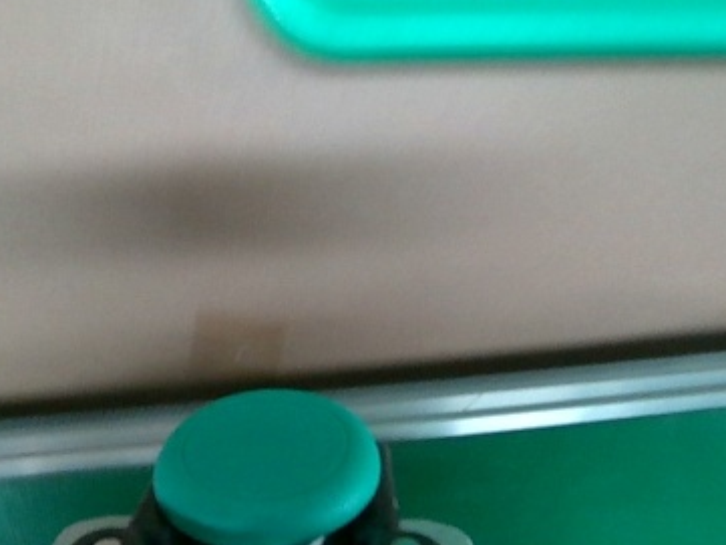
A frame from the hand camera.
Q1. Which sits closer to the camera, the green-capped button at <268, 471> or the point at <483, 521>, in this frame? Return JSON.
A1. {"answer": "green-capped button at <268, 471>"}

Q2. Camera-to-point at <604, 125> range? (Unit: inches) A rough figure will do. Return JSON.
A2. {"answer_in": 10}

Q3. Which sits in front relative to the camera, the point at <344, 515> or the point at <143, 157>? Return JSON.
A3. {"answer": "point at <344, 515>"}

